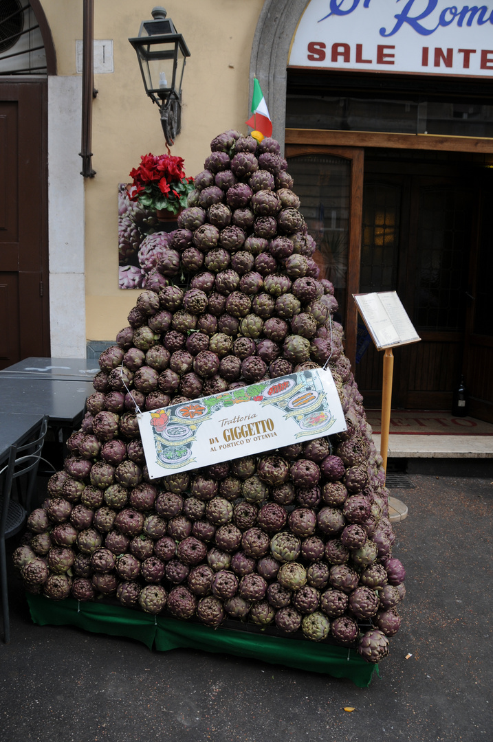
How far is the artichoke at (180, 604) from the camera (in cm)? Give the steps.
Edge pixels: (182, 585), (182, 619)
True span: about 15.5 cm
Apparent span = 619 - 585 = 34 px
Focal length: about 520 px
Distance from the camera = focal length * true span / apparent span = 520 * 15.5 / 34 = 237.1 cm
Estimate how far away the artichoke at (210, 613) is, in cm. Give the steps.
Edge pixels: (210, 596), (210, 626)
True span: about 13.7 cm
Apparent span = 626 - 596 = 30 px
Distance from the camera = focal length * true span / apparent span = 520 * 13.7 / 30 = 237.5 cm
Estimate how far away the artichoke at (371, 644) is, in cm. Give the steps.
Edge pixels: (375, 629), (375, 662)
True span: about 14.3 cm
Apparent span = 662 - 629 = 33 px
Distance from the camera = focal length * true span / apparent span = 520 * 14.3 / 33 = 225.3 cm
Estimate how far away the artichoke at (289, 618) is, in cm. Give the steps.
Edge pixels: (288, 606), (288, 633)
True span: about 12.0 cm
Apparent span = 633 - 606 = 27 px
Distance from the camera = focal length * true span / apparent span = 520 * 12.0 / 27 = 231.1 cm
